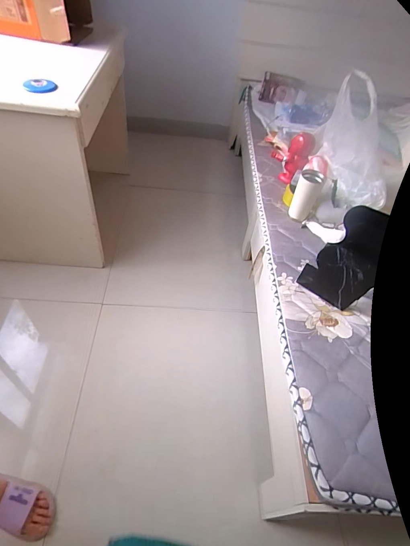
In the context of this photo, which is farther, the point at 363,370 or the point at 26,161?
the point at 26,161

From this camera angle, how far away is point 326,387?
75.9 cm

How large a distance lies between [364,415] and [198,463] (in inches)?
22.72

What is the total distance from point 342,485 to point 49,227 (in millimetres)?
1294

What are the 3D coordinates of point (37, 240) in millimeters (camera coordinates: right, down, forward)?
(-723, -142, 1380)

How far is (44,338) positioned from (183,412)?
4.651ft

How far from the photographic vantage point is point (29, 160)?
1.04m

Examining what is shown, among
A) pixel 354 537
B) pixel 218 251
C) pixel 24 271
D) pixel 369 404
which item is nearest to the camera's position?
pixel 369 404

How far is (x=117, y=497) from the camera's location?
3.171ft

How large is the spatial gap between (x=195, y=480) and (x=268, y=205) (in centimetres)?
99.2

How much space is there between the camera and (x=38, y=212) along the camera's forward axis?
1249 mm

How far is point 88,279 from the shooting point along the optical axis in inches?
57.62

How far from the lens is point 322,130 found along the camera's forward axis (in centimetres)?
119.1

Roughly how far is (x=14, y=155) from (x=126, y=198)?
931mm

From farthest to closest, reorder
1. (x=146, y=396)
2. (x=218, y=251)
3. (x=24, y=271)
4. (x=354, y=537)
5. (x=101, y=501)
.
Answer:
1. (x=218, y=251)
2. (x=24, y=271)
3. (x=146, y=396)
4. (x=101, y=501)
5. (x=354, y=537)

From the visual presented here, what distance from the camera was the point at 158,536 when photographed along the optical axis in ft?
2.94

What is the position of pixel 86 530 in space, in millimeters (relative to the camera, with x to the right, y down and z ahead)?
(-334, 729, 900)

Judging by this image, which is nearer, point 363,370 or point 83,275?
point 363,370

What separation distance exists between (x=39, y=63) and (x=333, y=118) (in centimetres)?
117.9

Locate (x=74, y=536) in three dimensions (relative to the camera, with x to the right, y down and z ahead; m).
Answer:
(-0.365, 0.736, 0.890)

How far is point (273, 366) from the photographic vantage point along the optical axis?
3.906 feet

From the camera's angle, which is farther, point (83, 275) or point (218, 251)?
point (218, 251)

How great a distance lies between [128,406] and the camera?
1.16 meters
